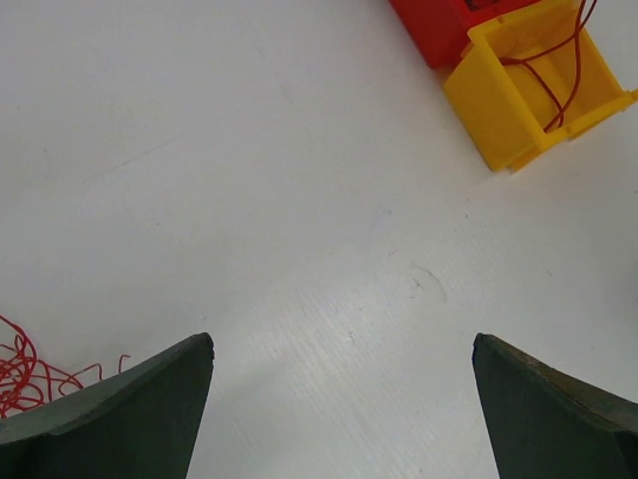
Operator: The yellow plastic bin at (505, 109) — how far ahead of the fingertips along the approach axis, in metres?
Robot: 0.296 m
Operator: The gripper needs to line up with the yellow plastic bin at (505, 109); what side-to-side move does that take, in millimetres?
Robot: 139 mm to the right
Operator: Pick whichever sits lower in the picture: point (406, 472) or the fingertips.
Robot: point (406, 472)
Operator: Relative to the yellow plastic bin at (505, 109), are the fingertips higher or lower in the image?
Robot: lower
